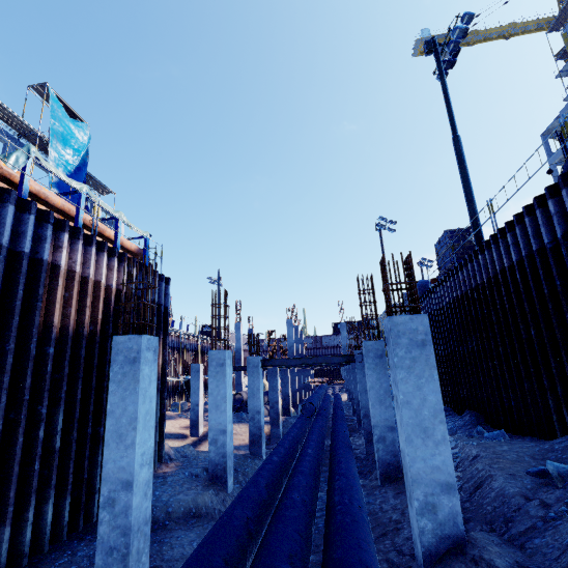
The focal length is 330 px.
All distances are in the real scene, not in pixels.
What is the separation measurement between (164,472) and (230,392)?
3660mm

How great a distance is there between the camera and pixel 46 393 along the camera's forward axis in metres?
7.18

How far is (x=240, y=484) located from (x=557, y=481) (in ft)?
31.2

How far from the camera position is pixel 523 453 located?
7.79 metres

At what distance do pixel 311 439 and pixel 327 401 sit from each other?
13268 mm

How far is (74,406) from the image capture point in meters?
7.97

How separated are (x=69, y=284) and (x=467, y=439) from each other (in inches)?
491

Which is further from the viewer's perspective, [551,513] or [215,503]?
[215,503]

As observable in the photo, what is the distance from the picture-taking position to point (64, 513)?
24.3 ft

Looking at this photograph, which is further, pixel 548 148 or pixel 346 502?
pixel 548 148

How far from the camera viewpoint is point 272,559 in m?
3.73

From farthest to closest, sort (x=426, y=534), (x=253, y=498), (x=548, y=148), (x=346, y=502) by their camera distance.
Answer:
1. (x=548, y=148)
2. (x=253, y=498)
3. (x=346, y=502)
4. (x=426, y=534)

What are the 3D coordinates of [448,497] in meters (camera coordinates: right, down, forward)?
(2.31, 3.01, 4.80)

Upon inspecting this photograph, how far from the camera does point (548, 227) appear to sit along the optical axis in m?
8.35

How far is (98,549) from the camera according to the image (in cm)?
527

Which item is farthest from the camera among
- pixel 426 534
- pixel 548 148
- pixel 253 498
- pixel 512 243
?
pixel 548 148

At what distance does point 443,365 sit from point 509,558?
13.8 m

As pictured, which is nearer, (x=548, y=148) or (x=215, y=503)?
(x=215, y=503)

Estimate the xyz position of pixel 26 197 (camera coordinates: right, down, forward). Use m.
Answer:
(-6.32, -2.11, 7.88)

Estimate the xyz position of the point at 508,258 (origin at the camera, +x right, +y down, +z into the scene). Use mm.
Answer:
(6740, -756, 10259)

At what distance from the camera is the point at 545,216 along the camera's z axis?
8428 millimetres

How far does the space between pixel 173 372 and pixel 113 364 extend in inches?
1009

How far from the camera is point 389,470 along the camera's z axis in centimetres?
937
